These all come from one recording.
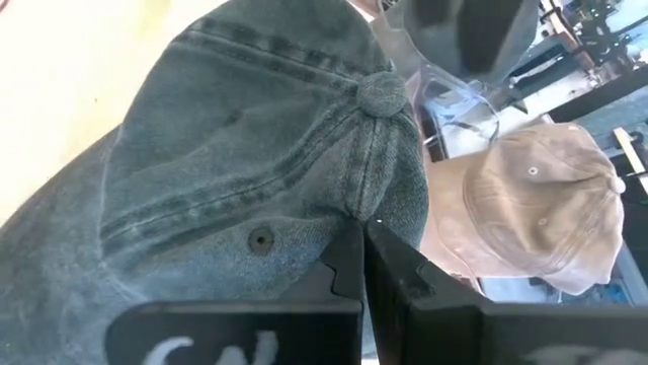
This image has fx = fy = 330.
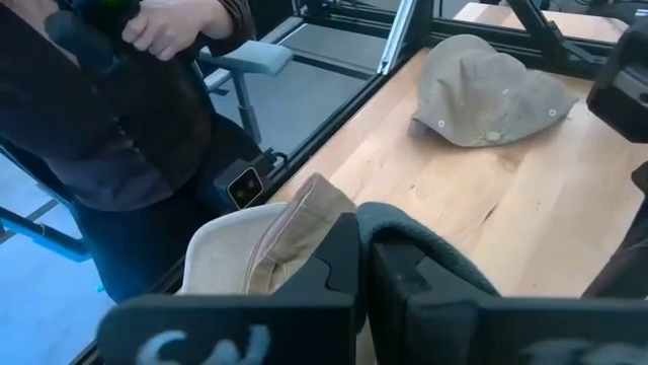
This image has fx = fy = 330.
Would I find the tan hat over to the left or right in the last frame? Right
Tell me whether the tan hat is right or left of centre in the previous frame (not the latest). Right
